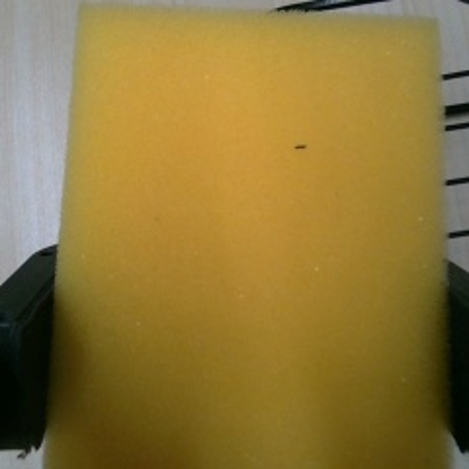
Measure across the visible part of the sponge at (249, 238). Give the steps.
Physical size ≈ 6.6 cm
Edge pixels: (59, 238), (444, 238)
Size in the image = 444 - 59 = 385 px
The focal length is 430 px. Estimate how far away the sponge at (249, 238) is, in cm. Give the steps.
Distance from the camera = focal length · physical size / size in the image = 430 · 6.6 / 385 = 7.4 cm
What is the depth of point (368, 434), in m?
0.07
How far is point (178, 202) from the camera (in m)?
0.07
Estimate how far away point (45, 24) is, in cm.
19.8
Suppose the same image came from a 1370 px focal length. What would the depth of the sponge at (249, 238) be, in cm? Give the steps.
Distance from the camera = focal length · physical size / size in the image = 1370 · 6.6 / 385 = 23.5 cm
